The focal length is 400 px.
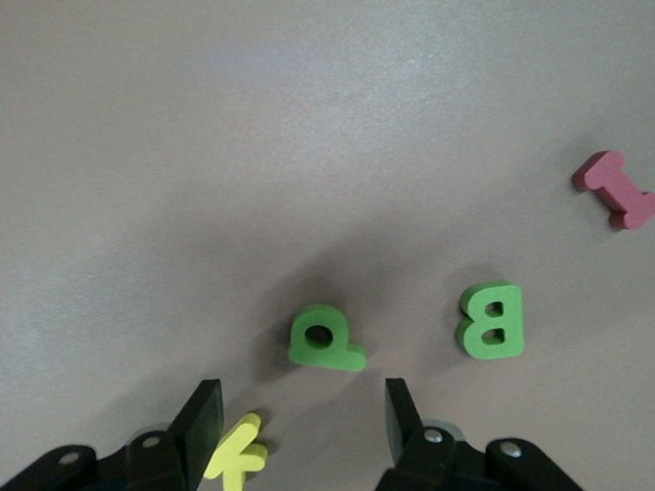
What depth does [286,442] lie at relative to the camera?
0.584ft

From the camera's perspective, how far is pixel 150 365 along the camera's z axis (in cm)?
17.2

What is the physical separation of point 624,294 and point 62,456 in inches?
8.15

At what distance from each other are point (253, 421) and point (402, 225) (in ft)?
0.34

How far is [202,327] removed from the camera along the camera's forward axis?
169 mm

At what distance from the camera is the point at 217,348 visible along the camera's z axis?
17.1 cm

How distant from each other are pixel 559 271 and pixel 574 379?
0.05m

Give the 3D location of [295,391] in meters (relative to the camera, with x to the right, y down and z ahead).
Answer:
(-0.014, 0.064, 0.174)

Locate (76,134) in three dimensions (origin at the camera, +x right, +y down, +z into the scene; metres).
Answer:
(-0.098, -0.044, 0.156)

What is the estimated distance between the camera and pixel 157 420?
0.18 m

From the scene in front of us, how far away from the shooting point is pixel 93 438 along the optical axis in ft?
0.58

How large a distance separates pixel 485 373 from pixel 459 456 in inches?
2.88

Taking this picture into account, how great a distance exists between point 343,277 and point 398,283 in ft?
0.07

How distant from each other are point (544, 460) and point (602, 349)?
9.8 cm

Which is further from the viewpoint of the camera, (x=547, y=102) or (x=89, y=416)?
(x=89, y=416)

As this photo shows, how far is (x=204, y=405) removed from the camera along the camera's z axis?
5.25 inches

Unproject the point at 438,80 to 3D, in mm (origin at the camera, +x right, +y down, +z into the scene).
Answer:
(43, -63, 153)

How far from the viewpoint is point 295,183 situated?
0.16 m

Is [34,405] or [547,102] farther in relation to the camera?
[34,405]

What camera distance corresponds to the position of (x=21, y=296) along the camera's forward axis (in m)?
0.17
